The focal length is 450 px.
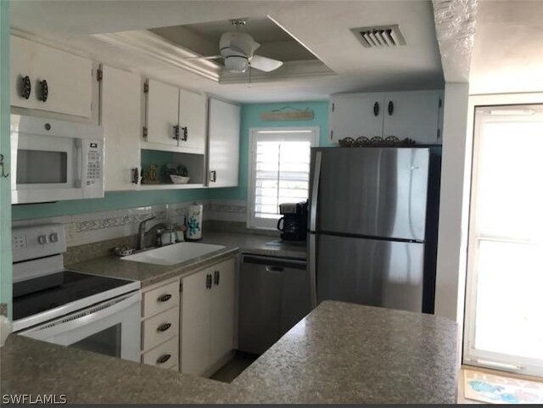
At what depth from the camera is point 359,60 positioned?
8.03 feet

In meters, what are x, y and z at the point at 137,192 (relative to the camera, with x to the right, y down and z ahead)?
(-0.99, -0.08, 3.36)

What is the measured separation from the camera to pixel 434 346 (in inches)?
59.2

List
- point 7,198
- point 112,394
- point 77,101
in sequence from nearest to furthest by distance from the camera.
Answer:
point 112,394, point 7,198, point 77,101

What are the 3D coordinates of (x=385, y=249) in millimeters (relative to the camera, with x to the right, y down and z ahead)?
(715, 287, 2826)

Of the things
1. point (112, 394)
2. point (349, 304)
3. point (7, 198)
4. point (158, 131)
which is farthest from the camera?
point (158, 131)

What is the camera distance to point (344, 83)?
10.1 feet

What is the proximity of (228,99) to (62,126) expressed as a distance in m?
1.91

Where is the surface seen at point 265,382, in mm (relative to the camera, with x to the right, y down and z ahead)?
(-15, 475, 1202)

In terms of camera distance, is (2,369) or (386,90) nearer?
(2,369)

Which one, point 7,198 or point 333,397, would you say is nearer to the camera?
point 333,397

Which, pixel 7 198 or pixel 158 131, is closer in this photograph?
pixel 7 198

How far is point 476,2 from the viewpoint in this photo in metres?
1.43

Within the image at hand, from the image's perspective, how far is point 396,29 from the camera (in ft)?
6.21

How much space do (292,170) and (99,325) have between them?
7.39 ft

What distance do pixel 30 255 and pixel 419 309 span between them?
223 centimetres

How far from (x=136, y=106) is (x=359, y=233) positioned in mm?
1622

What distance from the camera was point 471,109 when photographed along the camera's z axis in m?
3.55

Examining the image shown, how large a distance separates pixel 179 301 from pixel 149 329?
0.31 m

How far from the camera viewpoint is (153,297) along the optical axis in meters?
2.54

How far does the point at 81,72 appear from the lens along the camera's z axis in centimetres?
240

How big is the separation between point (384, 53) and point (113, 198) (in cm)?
200

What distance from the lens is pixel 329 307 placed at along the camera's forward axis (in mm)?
1882
